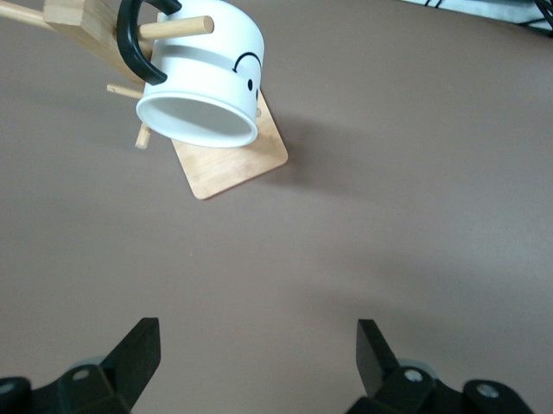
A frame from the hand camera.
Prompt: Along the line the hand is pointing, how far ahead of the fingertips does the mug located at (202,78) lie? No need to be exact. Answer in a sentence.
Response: Moving straight along its axis, the tool tip reaches the level of the mug located at (202,78) after 0.07 m.

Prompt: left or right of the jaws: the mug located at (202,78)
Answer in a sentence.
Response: The mug located at (202,78) lies to the gripper's left.

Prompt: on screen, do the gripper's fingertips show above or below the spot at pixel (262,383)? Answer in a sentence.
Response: The gripper's fingertips appear above the spot at pixel (262,383) in the picture.

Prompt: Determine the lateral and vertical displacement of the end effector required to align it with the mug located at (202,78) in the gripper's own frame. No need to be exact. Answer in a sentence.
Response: Aligning the claw with the mug located at (202,78) in the tool frame takes 0.04 m left and 0.15 m up.

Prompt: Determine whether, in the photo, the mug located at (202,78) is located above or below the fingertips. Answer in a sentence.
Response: In the photo, the mug located at (202,78) is above the fingertips.

